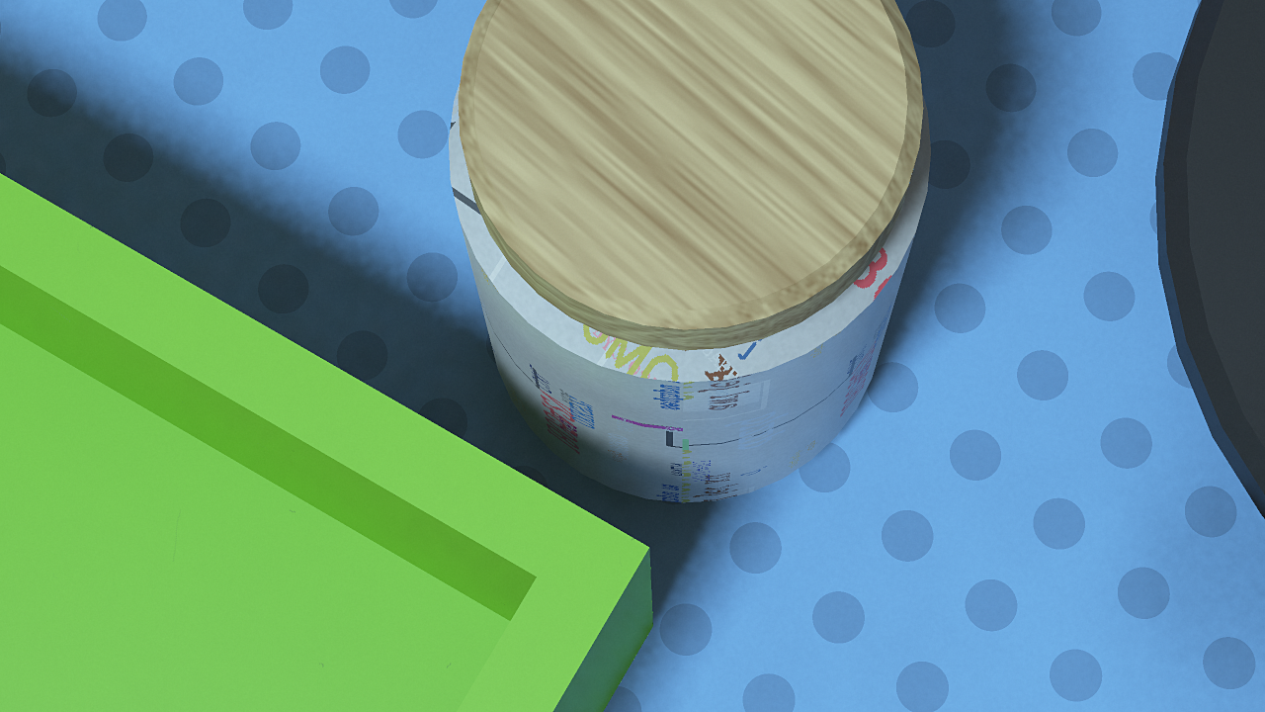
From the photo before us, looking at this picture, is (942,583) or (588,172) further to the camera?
(942,583)

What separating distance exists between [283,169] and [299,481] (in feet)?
0.20

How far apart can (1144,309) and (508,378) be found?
101mm

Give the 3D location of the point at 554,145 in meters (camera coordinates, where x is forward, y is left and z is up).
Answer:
(0.361, 0.009, 0.025)

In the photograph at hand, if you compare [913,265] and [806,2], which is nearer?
[806,2]

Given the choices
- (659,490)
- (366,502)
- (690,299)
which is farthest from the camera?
(659,490)

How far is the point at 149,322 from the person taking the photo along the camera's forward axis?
394 mm

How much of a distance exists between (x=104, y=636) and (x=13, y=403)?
1.52 inches

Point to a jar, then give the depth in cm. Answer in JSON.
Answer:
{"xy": [688, 224], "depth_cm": 35.9}

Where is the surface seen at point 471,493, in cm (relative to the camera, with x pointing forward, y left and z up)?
(38.9, 2.0, -1.7)

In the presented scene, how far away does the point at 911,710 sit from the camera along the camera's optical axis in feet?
1.50

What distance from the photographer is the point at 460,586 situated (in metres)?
0.45

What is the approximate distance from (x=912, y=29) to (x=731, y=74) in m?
0.12

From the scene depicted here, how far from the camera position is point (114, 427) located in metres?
0.47

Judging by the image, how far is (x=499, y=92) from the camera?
362 millimetres

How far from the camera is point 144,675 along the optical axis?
45.7cm

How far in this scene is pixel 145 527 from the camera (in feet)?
1.51

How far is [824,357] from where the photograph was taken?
1.266 feet
